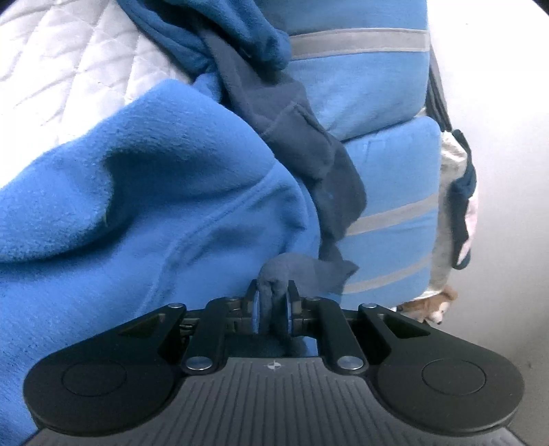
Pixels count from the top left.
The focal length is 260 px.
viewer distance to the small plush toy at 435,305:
27 inches
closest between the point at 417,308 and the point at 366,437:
The point at 366,437
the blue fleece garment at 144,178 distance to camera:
4 inches
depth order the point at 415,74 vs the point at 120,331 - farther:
The point at 415,74
